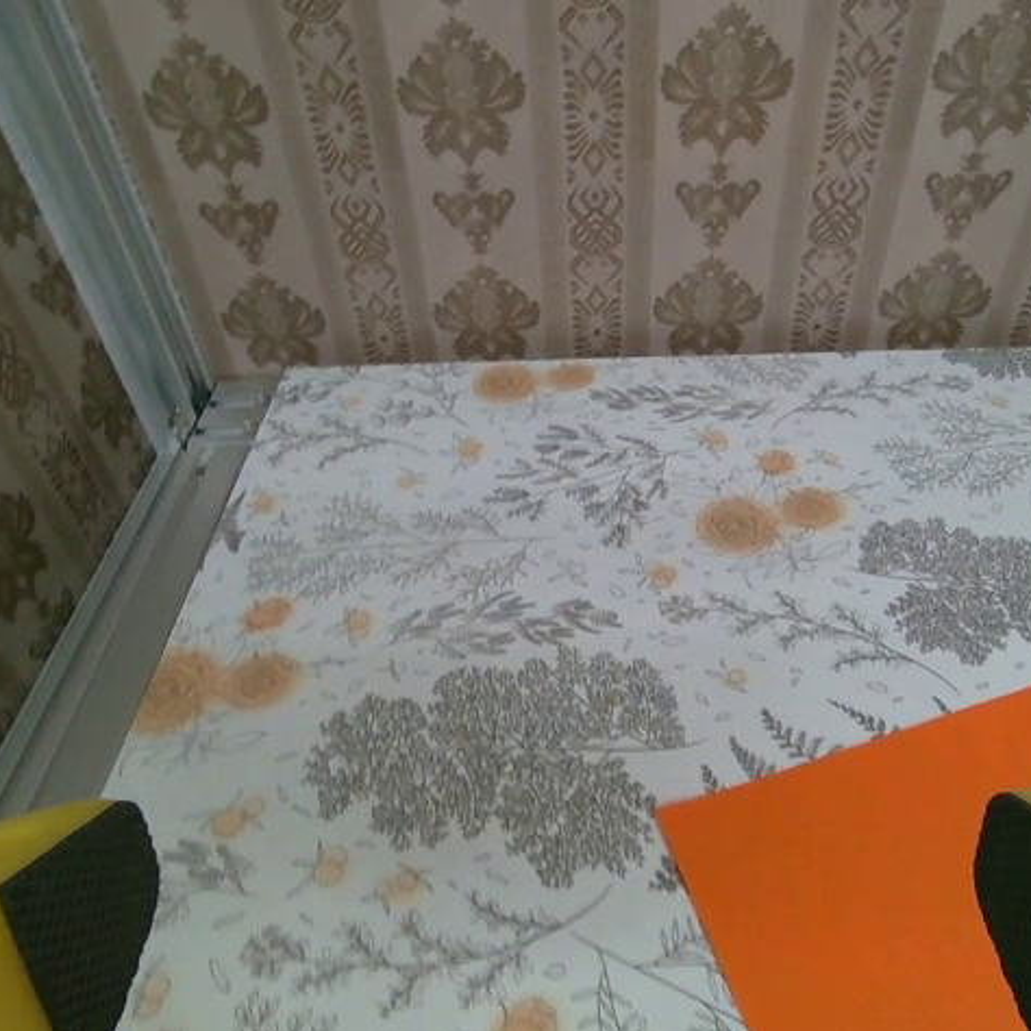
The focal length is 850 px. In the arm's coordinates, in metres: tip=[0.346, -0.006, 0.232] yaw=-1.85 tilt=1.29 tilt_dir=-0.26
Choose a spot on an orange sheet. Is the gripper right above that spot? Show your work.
Orange sheet: at (827, 868)
Spot straight below the gripper: below the picture
Gap right in the picture ≈ 0.087 m
Gap up in the picture ≈ 0.097 m
Picture right, in the arm's axes = (cos(yaw), sin(yaw)) = (cos(-1.85), sin(-1.85)) = (-0.276, -0.961)
Picture up, in the arm's axes = (-sin(yaw), cos(yaw)) = (0.961, -0.276)
Move = gap right · picture right + gap up · picture up = 0.087 · (-0.276, -0.961) + 0.097 · (0.961, -0.276) = (0.069, -0.110) m
New position = tip + move = (0.346, -0.006) + (0.069, -0.110) = (0.415, -0.116) m
Distance to move = √(0.069² + (-0.110)²) = 0.130 m
Lined up (within 0.02 m)? 0.130 ≥ 0.02, so no
